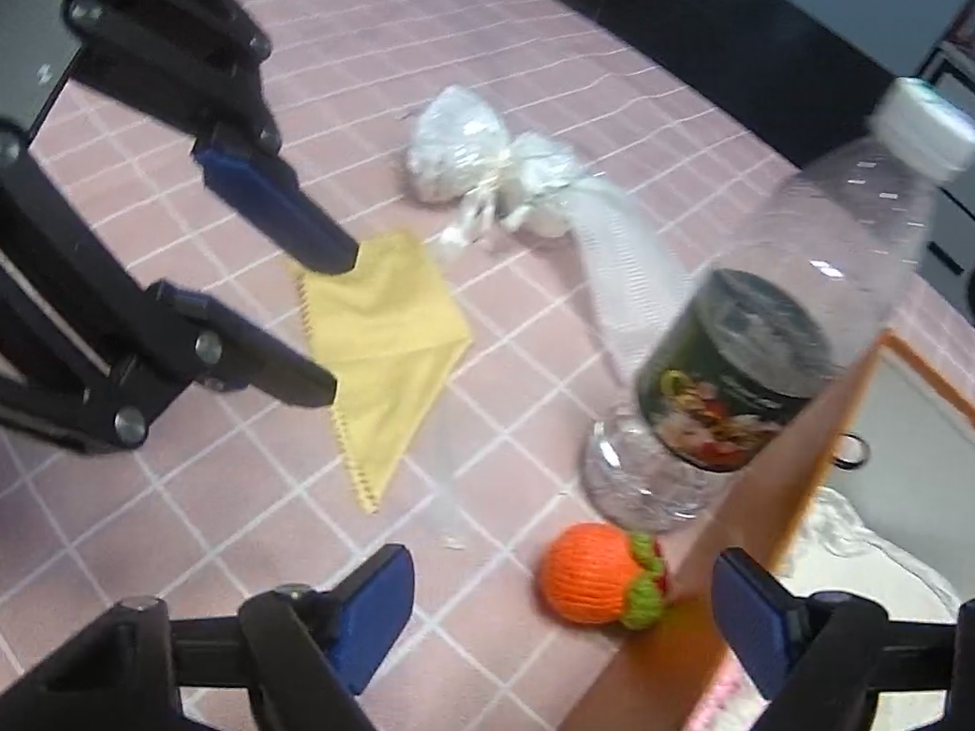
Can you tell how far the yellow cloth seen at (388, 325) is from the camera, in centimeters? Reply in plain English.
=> The depth of the yellow cloth seen at (388, 325) is 32.9cm.
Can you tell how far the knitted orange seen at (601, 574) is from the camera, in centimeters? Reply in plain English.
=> The depth of the knitted orange seen at (601, 574) is 25.4cm.
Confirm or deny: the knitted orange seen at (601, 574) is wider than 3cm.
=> yes
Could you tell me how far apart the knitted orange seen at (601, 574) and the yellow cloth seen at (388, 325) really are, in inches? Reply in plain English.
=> The knitted orange seen at (601, 574) and the yellow cloth seen at (388, 325) are 6.2in apart.
